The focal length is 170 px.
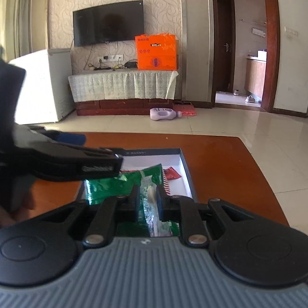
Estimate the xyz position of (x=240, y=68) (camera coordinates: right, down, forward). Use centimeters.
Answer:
(181.0, -171.6, 298.6)

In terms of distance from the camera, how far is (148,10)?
5.417 ft

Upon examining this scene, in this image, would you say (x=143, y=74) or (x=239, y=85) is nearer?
(x=143, y=74)

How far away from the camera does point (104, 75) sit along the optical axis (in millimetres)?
1738

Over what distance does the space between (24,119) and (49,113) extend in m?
0.48

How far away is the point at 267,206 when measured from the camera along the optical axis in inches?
10.10

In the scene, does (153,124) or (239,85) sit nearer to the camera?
(153,124)

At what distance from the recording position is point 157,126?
67.20 inches

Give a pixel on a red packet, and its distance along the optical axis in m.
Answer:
[172,175], 0.327 m

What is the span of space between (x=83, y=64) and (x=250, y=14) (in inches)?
133.33

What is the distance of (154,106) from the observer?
1924 millimetres

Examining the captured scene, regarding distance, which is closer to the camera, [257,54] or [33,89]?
[33,89]

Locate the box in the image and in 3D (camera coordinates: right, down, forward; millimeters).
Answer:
(185,166), at (58, 22, 322)

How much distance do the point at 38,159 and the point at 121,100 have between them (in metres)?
1.91

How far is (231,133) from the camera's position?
1582mm

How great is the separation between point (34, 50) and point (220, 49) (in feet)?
10.98

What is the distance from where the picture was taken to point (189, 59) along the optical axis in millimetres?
1934

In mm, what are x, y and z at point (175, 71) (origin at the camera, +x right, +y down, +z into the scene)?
(227, -846, 1656)

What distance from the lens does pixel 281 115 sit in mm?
2139
